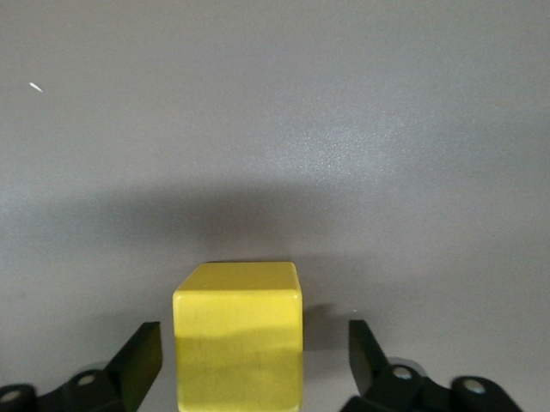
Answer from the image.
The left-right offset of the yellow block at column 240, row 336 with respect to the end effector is 0.4 centimeters to the left.
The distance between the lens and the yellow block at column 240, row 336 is 13.0 centimeters.
